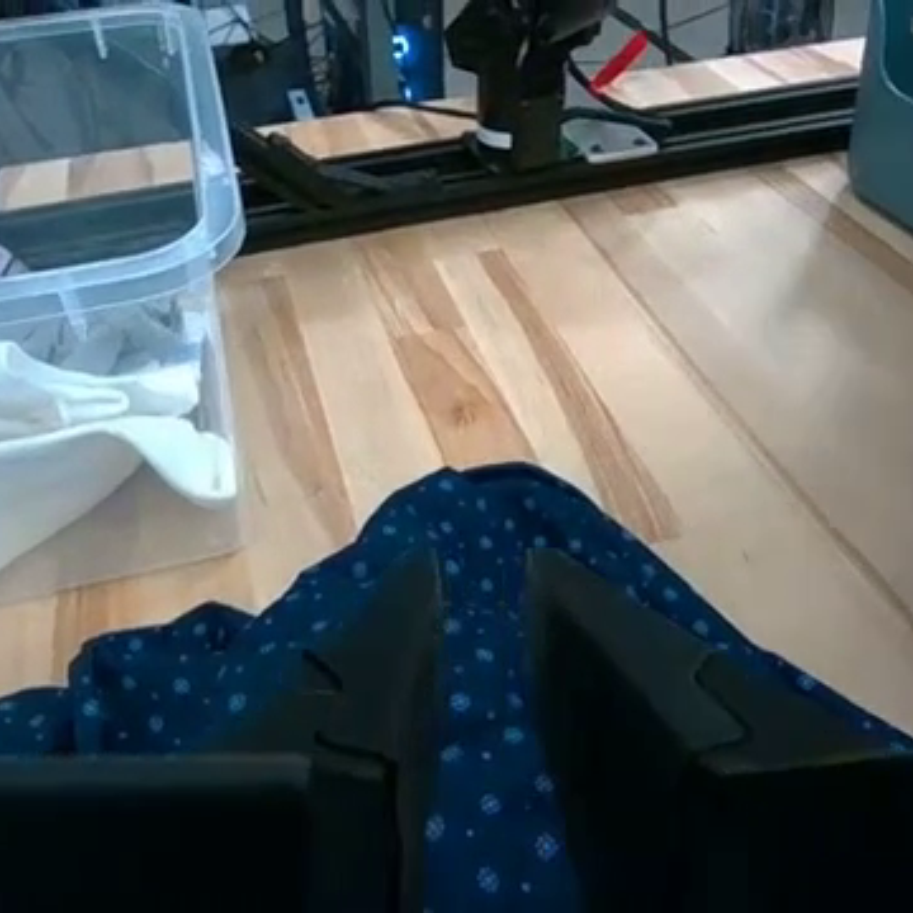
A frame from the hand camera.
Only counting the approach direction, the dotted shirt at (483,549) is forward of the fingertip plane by 0.17 m.
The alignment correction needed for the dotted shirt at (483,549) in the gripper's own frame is 0.01 m right and 0.08 m down.
